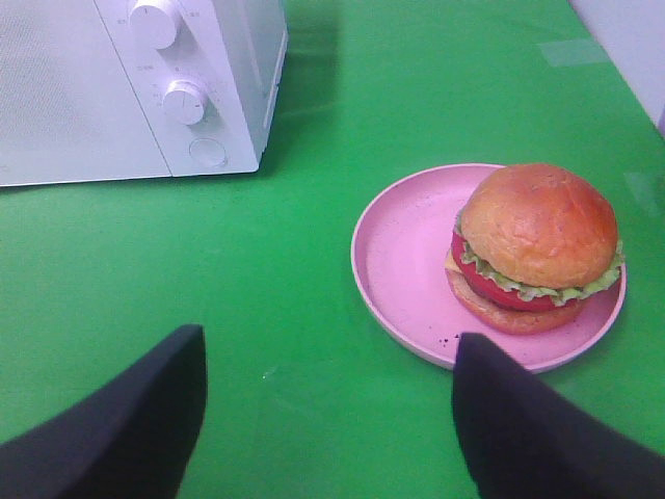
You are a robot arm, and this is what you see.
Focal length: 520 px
Operator: the round white button located at (209, 153), width
I need it in centimetres. Digits only.
Robot: 3
Operator: Give me the depth of the microwave located at (121, 88). I need it in centimetres. Digits only.
Robot: 46
Operator: Give me the range from the camera to the burger located at (536, 243). I need it in centimetres. Digits only.
Robot: 33
